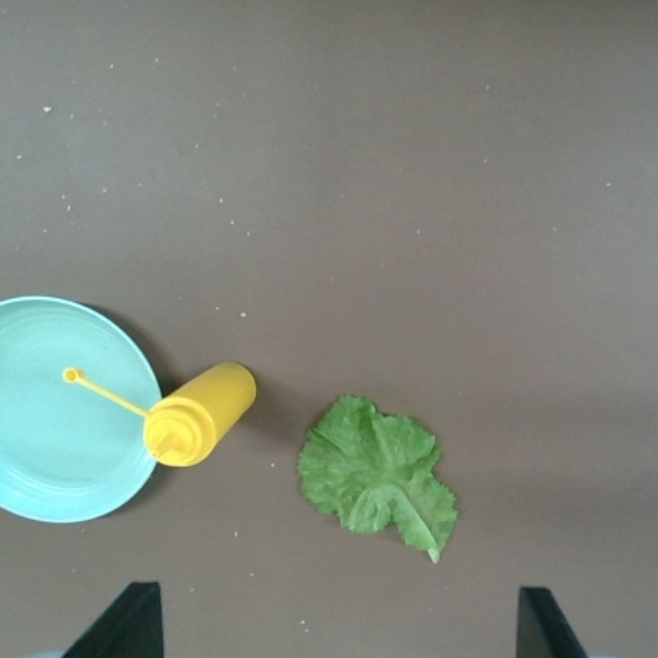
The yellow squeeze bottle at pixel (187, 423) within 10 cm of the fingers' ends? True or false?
False

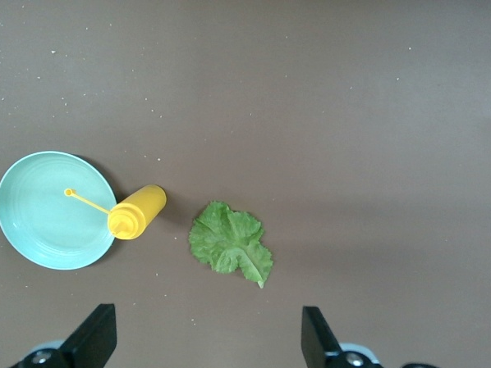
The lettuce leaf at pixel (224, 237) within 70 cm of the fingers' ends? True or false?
True

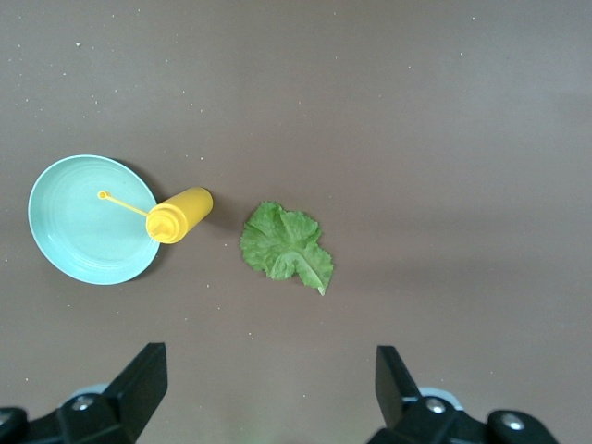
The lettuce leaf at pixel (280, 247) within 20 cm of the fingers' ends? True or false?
False

